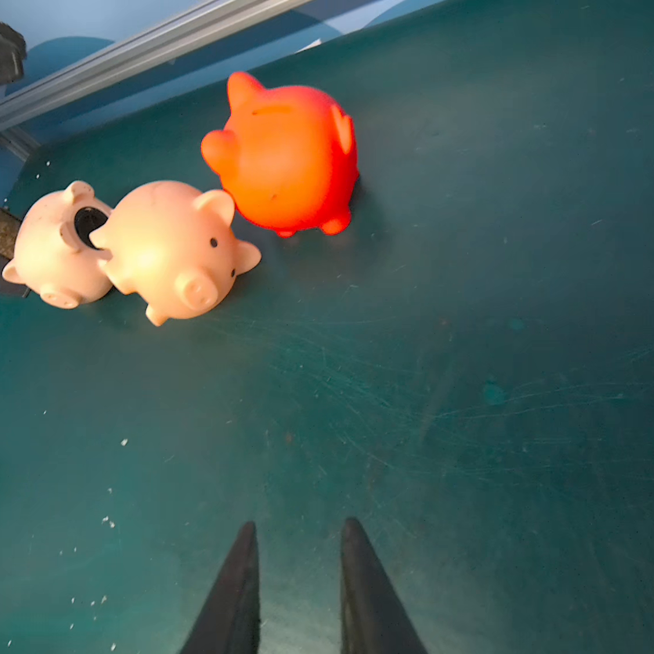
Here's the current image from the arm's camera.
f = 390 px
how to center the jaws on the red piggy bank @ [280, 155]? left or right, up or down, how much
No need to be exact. 1 centimetre left / 6 centimetres up
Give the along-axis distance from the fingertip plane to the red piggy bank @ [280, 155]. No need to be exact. 26 centimetres
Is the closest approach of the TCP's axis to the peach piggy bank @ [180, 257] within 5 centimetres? no
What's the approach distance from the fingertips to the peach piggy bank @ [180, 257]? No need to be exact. 24 centimetres
